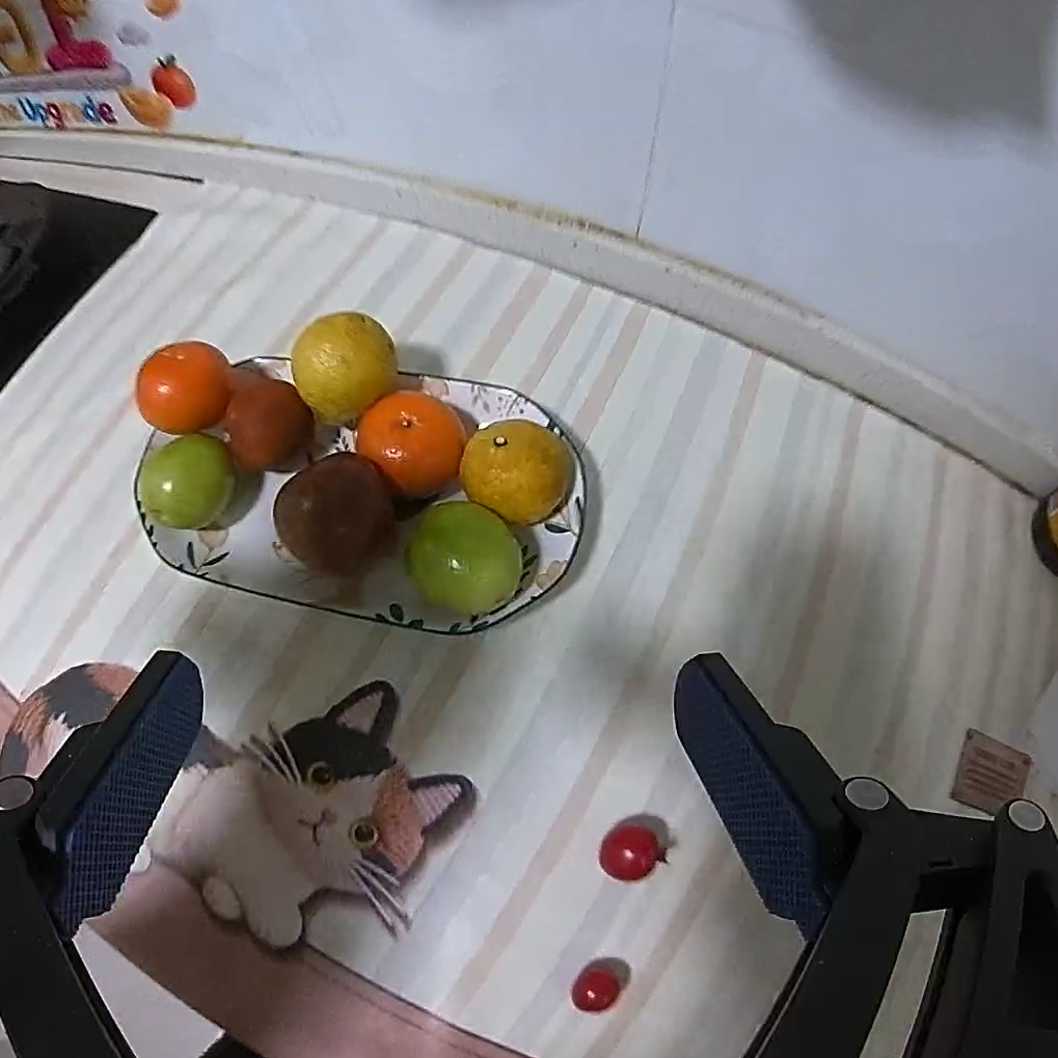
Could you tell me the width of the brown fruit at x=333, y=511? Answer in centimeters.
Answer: 6.1 cm
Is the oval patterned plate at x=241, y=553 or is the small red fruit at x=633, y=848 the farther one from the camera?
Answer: the oval patterned plate
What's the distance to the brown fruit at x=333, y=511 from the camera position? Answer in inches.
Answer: 12.6 in
